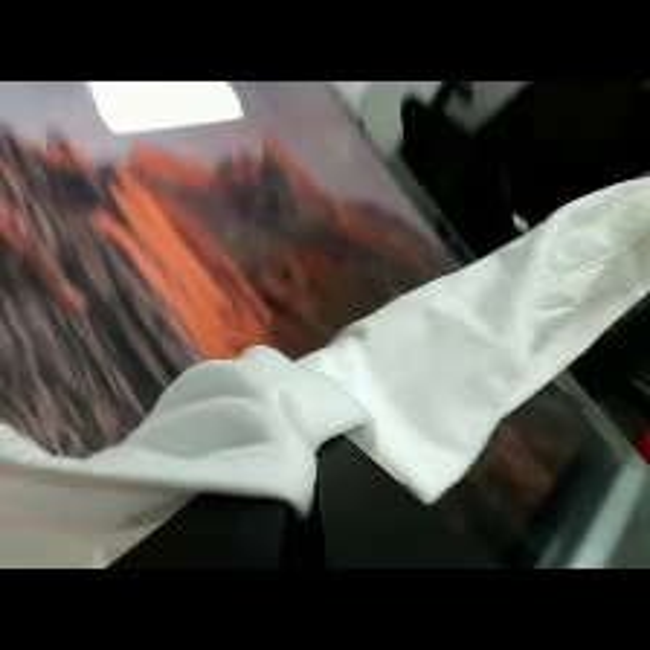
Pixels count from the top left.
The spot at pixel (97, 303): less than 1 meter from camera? yes
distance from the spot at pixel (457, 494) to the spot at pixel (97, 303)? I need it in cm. about 48.5 centimeters
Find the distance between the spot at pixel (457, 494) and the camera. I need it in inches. about 34.0 inches
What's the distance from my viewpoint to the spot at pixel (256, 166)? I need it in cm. about 103.7 centimeters
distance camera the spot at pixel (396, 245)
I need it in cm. about 112.2 centimeters
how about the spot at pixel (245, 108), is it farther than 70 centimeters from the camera yes
